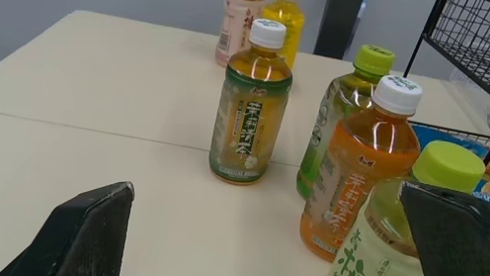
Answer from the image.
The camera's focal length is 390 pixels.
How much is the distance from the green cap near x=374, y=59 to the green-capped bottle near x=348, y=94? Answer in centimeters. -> 3.5 cm.
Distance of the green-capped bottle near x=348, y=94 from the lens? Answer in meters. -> 0.330 m.
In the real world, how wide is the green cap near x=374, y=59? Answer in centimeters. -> 2.8 cm.
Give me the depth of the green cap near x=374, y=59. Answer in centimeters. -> 31.3 cm.
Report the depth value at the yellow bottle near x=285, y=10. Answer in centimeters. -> 49.2 cm.
